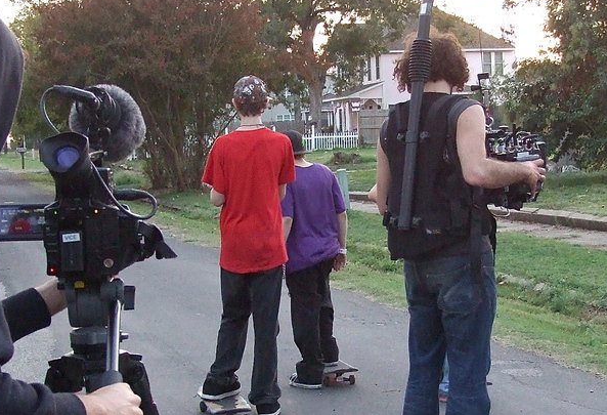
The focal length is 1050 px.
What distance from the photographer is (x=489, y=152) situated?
4.46m

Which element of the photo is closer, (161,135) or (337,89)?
(161,135)

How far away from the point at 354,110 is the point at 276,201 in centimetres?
6990

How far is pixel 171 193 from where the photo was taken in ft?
93.0

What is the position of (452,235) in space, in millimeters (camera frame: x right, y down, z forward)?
(642, 118, 4474)

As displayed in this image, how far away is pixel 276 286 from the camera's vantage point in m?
6.15

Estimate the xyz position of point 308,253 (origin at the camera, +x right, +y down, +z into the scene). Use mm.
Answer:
(34, 297, 6758)

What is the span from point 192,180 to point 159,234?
2624cm

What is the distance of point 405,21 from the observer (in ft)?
183

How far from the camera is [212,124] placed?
97.4ft

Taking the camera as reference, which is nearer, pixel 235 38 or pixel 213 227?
pixel 213 227

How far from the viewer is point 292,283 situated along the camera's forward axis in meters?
6.81

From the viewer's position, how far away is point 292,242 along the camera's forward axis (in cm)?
678

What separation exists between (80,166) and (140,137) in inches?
18.3

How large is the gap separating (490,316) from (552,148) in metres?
17.1

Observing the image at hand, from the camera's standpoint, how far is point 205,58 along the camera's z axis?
27356 millimetres

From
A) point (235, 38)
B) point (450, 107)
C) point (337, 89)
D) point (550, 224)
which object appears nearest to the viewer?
point (450, 107)

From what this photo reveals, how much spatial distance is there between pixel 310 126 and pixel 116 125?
5828 centimetres

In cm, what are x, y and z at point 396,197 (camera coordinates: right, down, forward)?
(41, -5, 463)

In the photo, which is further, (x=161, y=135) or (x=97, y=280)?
(x=161, y=135)

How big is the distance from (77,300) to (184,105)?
2642 cm

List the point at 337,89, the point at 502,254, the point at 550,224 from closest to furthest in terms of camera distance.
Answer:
1. the point at 502,254
2. the point at 550,224
3. the point at 337,89

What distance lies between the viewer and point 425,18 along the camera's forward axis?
4.73 metres
